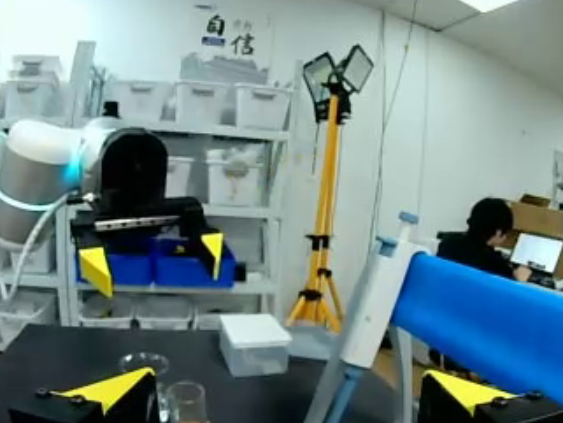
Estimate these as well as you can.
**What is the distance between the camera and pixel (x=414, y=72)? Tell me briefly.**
Looks like 2.77 meters.

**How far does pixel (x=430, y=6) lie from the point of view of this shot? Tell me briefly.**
2.43 meters or so.

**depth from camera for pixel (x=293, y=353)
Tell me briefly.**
0.62 meters, roughly.

